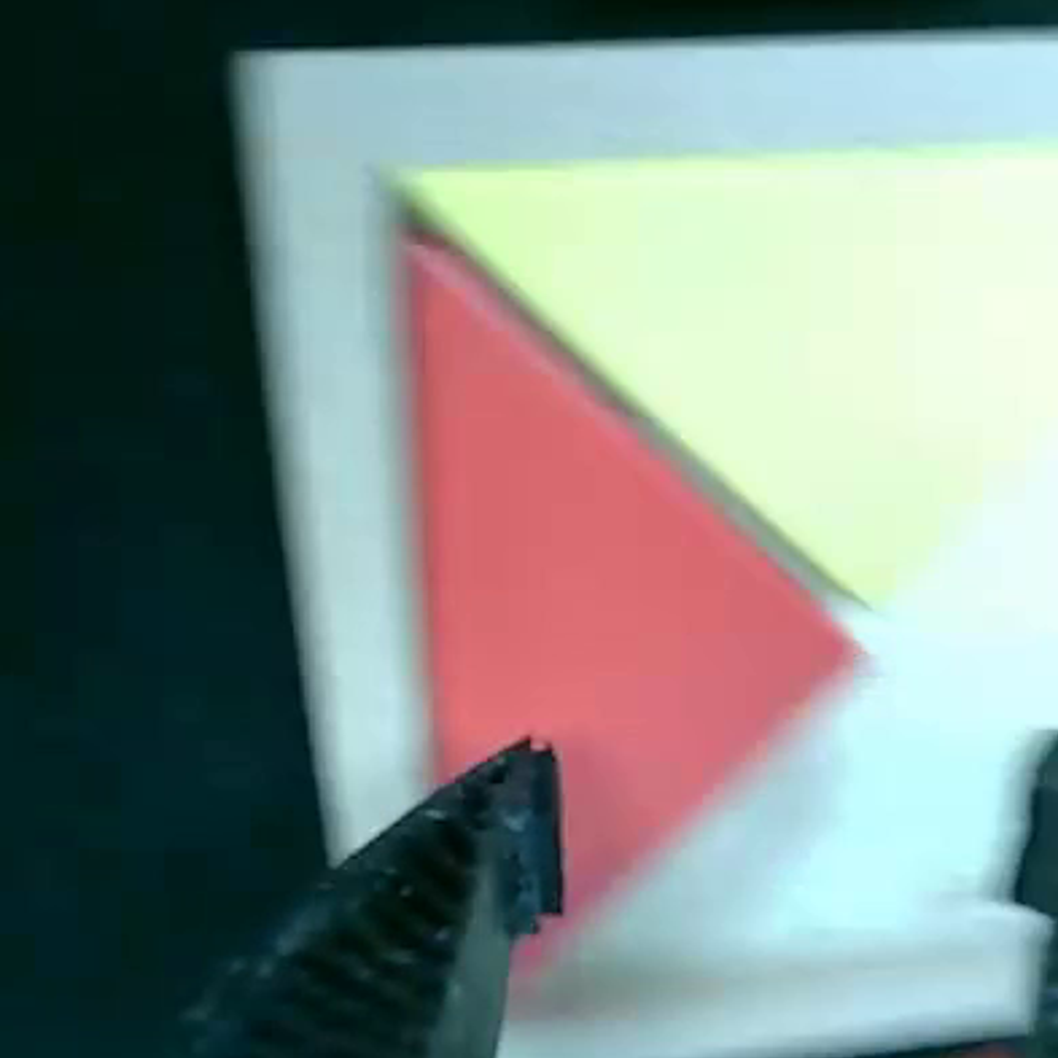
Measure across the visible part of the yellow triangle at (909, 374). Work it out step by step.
True span ≈ 4.6 cm
Edge pixels: (901, 152), (917, 566)
Apparent span = sqrt((917 - 901)^2 + (566 - 152)^2) = 414 px
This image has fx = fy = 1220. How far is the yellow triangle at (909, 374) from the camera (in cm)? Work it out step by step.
Distance from the camera = focal length * true span / apparent span = 1220 * 4.6 / 414 = 13.6 cm
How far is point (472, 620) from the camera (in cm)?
13.4
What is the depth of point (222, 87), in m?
0.113
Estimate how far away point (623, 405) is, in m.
0.128
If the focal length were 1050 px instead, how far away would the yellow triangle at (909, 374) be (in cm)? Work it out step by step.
Distance from the camera = focal length * true span / apparent span = 1050 * 4.6 / 414 = 11.7 cm
